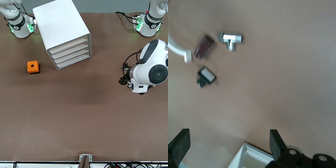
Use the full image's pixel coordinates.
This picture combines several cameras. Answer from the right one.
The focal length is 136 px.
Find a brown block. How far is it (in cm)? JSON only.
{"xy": [204, 47], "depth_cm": 34.2}
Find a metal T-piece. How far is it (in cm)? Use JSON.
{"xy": [231, 38], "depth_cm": 31.5}
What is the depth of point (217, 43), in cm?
35.2
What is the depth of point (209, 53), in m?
0.372
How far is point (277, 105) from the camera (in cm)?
39.2
